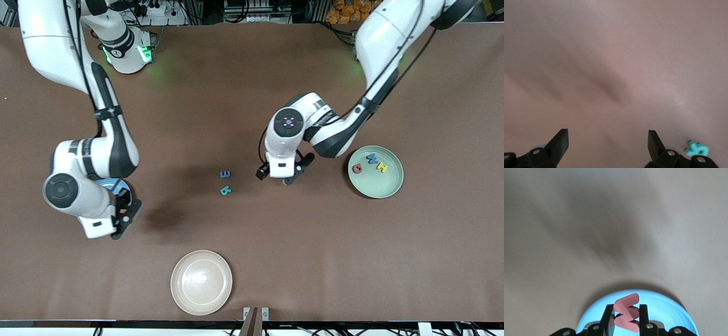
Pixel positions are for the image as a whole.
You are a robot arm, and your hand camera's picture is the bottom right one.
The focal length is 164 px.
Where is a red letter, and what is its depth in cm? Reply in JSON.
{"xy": [627, 317], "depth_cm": 14.5}
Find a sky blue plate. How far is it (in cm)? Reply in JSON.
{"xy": [670, 309], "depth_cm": 25.5}
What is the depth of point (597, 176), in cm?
22.8
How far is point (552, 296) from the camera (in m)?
0.269
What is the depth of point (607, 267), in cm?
25.5
